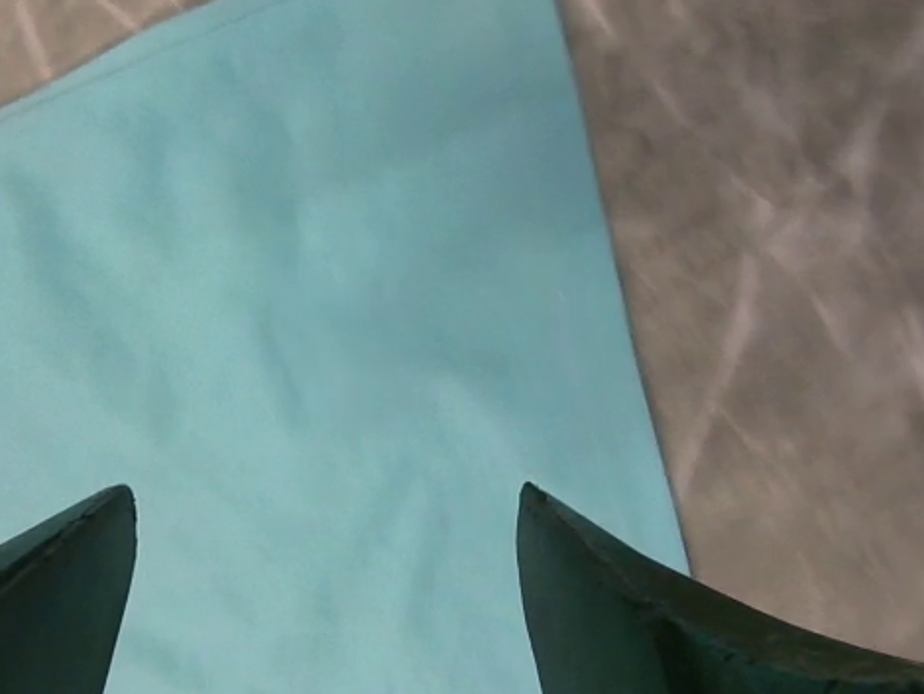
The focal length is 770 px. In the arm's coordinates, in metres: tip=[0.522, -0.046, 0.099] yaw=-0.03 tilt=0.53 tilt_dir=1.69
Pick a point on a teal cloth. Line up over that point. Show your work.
Teal cloth: at (270, 274)
Going straight down, the gripper lands at: (360, 375)
Error right in the image ≈ -0.026 m
Error up in the image ≈ 0.029 m
Image right, in the arm's axes = (cos(yaw), sin(yaw)) = (cos(-0.03), sin(-0.03)) = (1.000, -0.030)
Image up, in the arm's axes = (-sin(yaw), cos(yaw)) = (0.030, 1.000)
Move = error right × image right + error up × image up = -0.026 × (1.000, -0.030) + 0.029 × (0.030, 1.000) = (-0.025, 0.030) m
New position = tip + move = (0.522, -0.046) + (-0.025, 0.030) = (0.497, -0.016) m
Distance to move = √((-0.025)² + 0.030²) = 0.039 m
Lined up before the move (within 0.02 m)? 0.039 ≥ 0.02, so no
